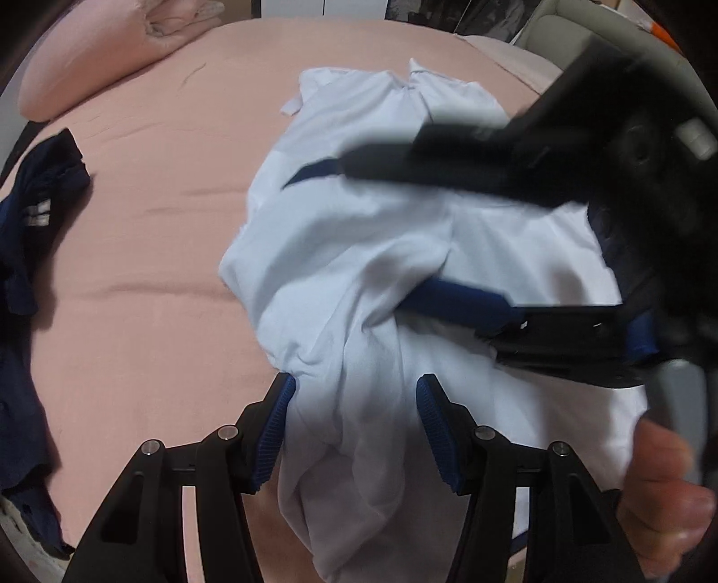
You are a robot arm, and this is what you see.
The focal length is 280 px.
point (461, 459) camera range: 6.6 cm
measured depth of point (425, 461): 10.5 cm
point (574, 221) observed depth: 16.6 cm
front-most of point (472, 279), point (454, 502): Point (454, 502)
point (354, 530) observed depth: 9.0 cm
